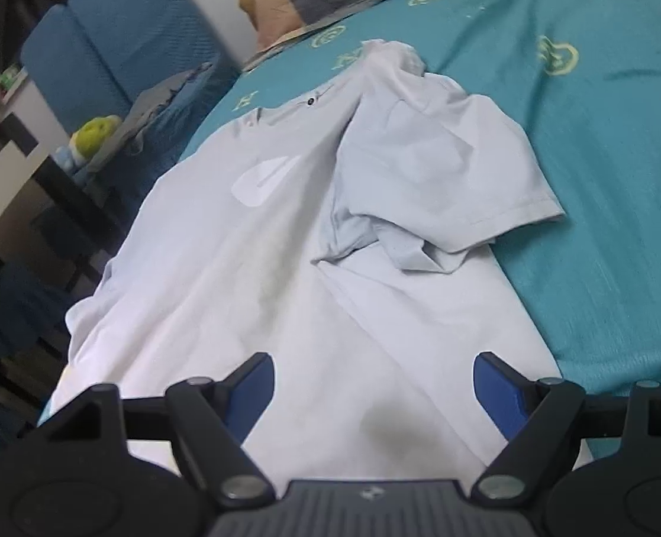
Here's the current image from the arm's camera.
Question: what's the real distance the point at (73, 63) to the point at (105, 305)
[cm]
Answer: around 119.1 cm

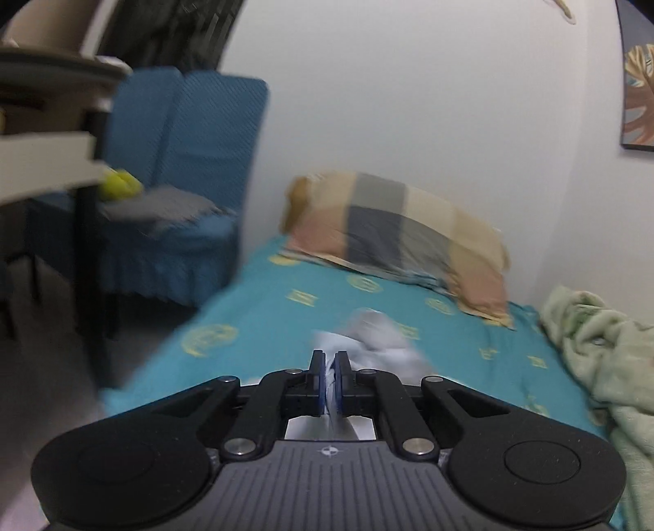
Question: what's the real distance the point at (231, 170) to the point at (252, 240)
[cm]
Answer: around 28.7 cm

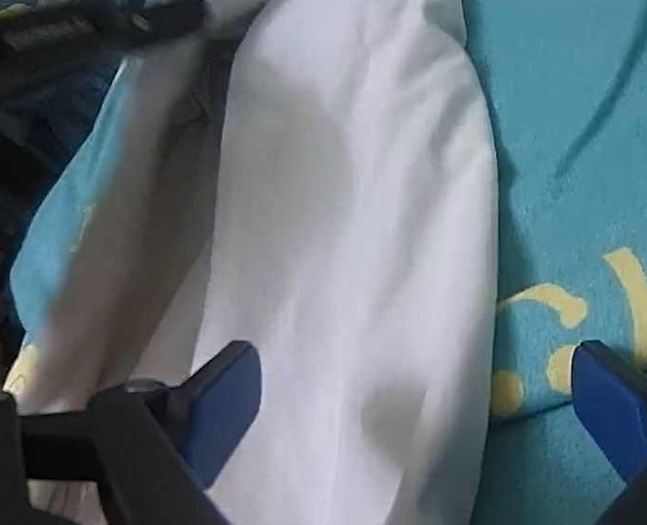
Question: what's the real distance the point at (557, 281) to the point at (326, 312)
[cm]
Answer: around 7.9 cm

